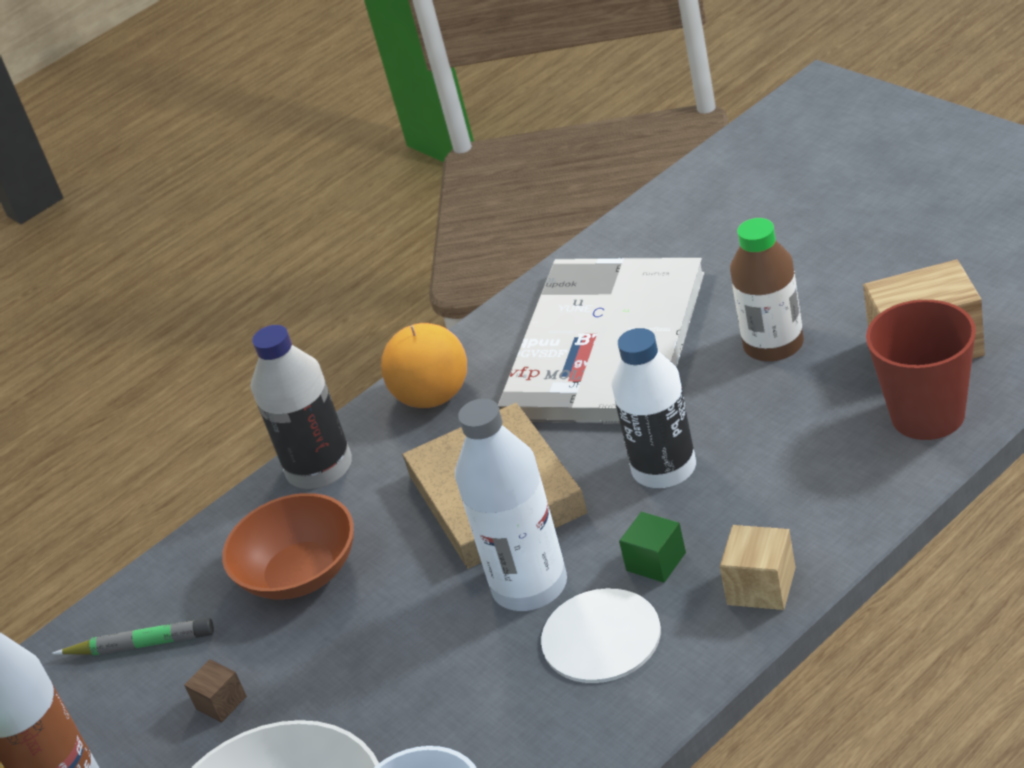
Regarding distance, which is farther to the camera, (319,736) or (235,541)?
(235,541)

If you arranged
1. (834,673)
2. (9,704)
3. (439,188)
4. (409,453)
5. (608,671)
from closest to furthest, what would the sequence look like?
1. (9,704)
2. (608,671)
3. (409,453)
4. (834,673)
5. (439,188)

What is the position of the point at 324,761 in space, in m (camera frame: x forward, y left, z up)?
(1.321, 0.135, -0.271)

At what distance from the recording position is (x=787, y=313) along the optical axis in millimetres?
1553

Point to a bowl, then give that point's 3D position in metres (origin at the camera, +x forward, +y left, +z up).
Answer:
(289, 546), at (1.524, 0.185, -0.135)

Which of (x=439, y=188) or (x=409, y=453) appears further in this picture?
(x=439, y=188)

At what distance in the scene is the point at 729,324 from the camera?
64.20 inches

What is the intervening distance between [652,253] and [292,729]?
0.626m

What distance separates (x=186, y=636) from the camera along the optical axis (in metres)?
1.464

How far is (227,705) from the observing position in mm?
1395

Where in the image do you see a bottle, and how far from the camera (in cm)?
[507,511], 135.0 cm

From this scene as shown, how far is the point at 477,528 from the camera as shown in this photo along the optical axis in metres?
1.373

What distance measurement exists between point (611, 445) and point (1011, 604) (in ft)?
3.867

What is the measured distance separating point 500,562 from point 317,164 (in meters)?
2.515

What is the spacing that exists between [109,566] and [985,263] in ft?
5.825

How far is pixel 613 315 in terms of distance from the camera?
1647mm

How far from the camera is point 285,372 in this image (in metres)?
1.514

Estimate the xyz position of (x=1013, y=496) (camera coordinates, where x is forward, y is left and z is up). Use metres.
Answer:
(2.676, -0.730, -0.164)

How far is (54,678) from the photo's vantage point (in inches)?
57.87
